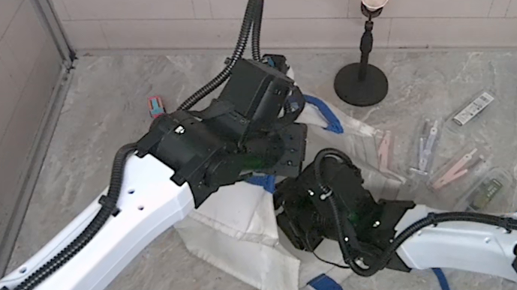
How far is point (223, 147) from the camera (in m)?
0.508
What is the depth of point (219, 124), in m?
0.560
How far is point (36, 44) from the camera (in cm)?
114.7
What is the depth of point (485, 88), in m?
1.161
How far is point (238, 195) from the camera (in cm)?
78.2
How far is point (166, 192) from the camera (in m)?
0.476
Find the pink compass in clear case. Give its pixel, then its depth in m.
(452, 173), 1.016 m
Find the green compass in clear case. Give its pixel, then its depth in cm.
(487, 193), 98.1 cm
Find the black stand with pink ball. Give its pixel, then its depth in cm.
(363, 82), 115.2 cm
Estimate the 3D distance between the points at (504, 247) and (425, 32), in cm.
76.2
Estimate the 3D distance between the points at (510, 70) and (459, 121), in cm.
21.4
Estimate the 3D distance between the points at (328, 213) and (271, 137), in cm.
12.8
